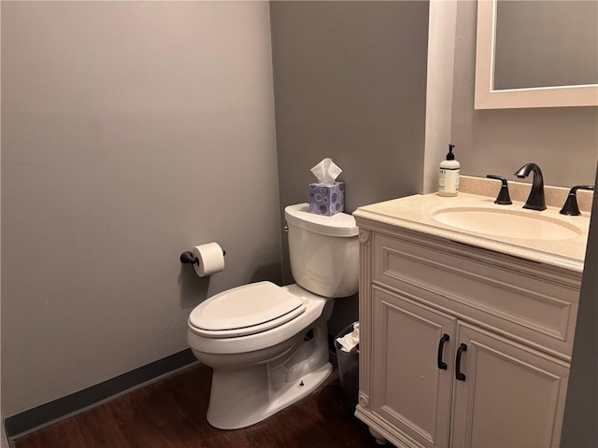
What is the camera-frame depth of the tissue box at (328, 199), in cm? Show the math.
Edge pixels: (308, 198), (344, 198)
Real size across the line of sight ~ 15.0 cm
Apparent size = 344 - 308 = 36 px
Focal length ~ 450 px
Distance from the camera = focal length * real size / apparent size = 450 * 15.0 / 36 = 187.5 cm
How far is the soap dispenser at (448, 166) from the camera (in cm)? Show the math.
Edge pixels: (450, 143), (447, 196)
Real size across the line of sight ~ 18.7 cm
Apparent size = sqrt((450 - 447)**2 + (196 - 143)**2) = 53 px
Distance from the camera = focal length * real size / apparent size = 450 * 18.7 / 53 = 158.8 cm
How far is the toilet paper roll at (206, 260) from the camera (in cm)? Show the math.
Edge pixels: (208, 243), (208, 276)
Real size across the line of sight ~ 14.7 cm
Apparent size = 276 - 243 = 33 px
Distance from the camera = focal length * real size / apparent size = 450 * 14.7 / 33 = 200.5 cm
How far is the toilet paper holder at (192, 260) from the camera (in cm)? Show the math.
Edge pixels: (179, 258), (225, 255)
Real size across the line of sight ~ 20.8 cm
Apparent size = sqrt((225 - 179)**2 + (258 - 255)**2) = 46 px
Distance from the camera = focal length * real size / apparent size = 450 * 20.8 / 46 = 203.5 cm
